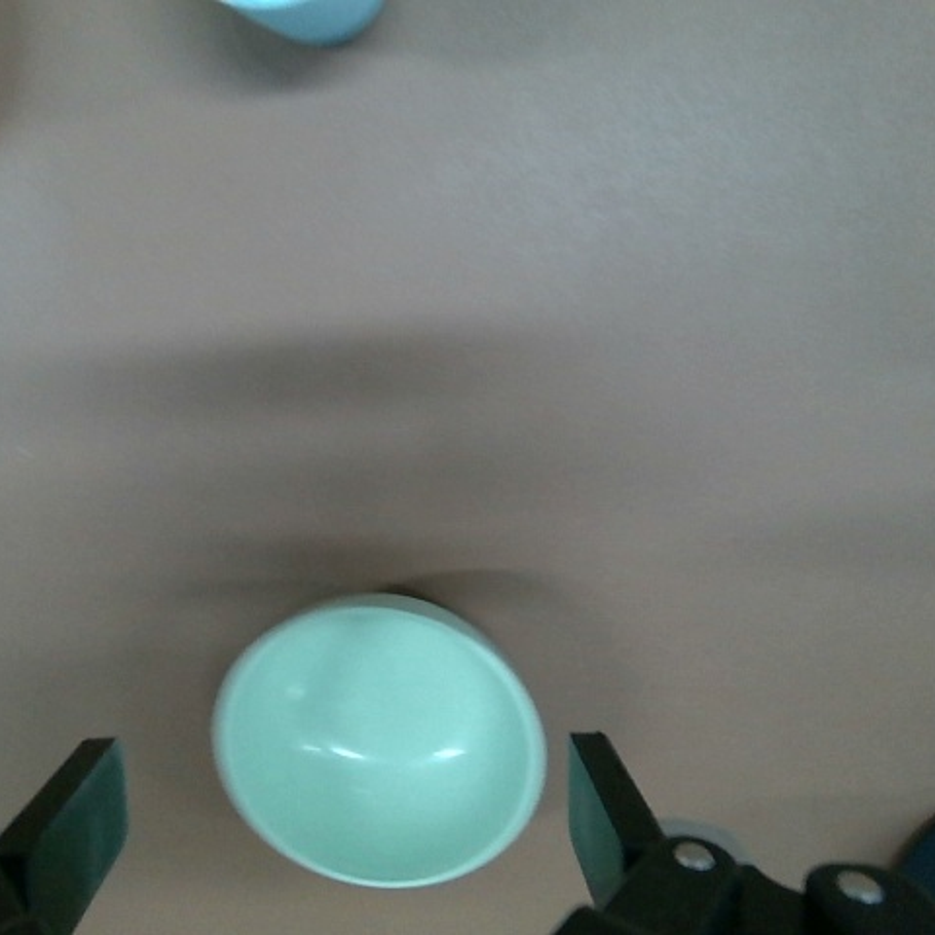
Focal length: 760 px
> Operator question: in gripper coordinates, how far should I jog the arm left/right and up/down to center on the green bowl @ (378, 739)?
right by 3 mm, down by 90 mm
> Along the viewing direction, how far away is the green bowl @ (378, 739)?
358 mm
